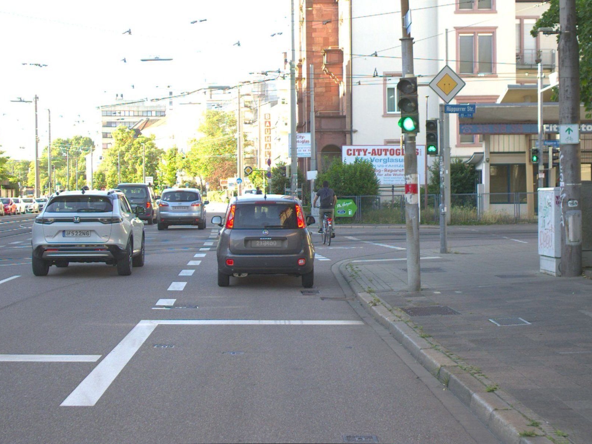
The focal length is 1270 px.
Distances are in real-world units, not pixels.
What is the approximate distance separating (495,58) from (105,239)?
2093 inches

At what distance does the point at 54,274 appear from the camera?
2284 cm

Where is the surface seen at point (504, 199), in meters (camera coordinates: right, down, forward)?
(10.65, -1.12, 64.82)

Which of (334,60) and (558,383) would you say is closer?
(558,383)

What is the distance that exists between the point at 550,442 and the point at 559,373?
2.91m

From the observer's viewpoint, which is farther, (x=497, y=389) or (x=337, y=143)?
(x=337, y=143)

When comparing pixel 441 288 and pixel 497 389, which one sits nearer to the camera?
pixel 497 389

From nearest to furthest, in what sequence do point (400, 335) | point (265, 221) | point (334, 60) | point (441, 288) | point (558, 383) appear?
1. point (558, 383)
2. point (400, 335)
3. point (441, 288)
4. point (265, 221)
5. point (334, 60)

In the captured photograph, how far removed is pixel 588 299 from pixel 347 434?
28.3 ft

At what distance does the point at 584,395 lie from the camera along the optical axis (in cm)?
908

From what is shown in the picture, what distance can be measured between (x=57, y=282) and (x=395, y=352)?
33.3 feet

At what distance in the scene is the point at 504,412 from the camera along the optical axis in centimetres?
851

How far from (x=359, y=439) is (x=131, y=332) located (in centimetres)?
683

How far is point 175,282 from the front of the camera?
2171cm

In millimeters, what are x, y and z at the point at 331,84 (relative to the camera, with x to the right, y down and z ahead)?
(2157, -8406, 77790)

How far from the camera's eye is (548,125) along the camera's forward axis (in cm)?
5348

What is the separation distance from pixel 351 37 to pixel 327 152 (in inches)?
509

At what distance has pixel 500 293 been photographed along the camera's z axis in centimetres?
1798

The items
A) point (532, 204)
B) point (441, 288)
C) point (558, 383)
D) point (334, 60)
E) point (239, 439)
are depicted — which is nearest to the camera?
point (239, 439)

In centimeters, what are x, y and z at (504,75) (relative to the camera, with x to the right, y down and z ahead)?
(1182, -827, 7206)

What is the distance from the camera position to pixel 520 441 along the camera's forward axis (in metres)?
7.69

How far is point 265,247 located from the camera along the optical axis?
2034 cm

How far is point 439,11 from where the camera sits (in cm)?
7237
